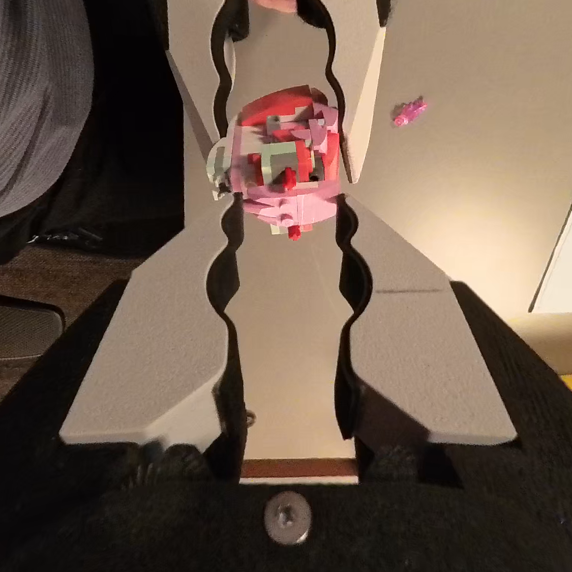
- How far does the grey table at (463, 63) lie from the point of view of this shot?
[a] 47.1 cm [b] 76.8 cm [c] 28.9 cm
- c
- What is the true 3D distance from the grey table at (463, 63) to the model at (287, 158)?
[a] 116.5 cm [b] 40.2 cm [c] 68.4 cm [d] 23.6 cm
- d
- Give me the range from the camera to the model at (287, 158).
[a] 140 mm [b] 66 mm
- a
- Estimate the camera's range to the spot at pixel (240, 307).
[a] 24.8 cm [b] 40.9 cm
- b
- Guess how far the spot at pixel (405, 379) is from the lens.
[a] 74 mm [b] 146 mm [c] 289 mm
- a
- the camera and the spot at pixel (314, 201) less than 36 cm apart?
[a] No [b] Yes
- b
